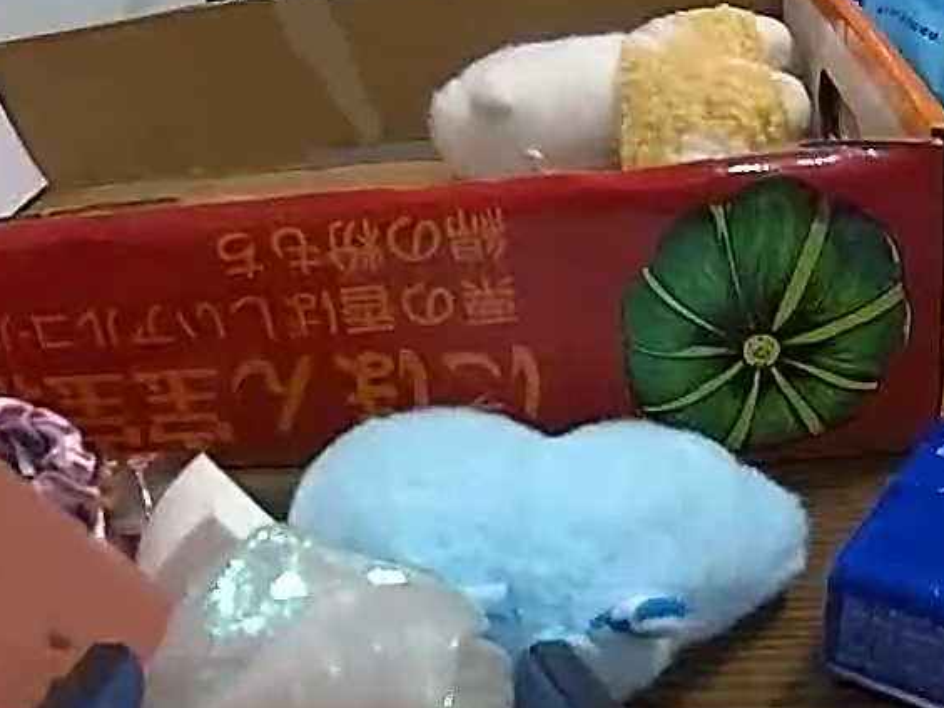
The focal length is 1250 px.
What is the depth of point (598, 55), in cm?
36.9
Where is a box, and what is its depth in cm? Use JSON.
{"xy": [192, 227], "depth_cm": 24.6}
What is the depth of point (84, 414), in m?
0.28
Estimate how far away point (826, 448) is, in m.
0.24
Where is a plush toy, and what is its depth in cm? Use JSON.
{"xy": [620, 536], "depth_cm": 18.4}
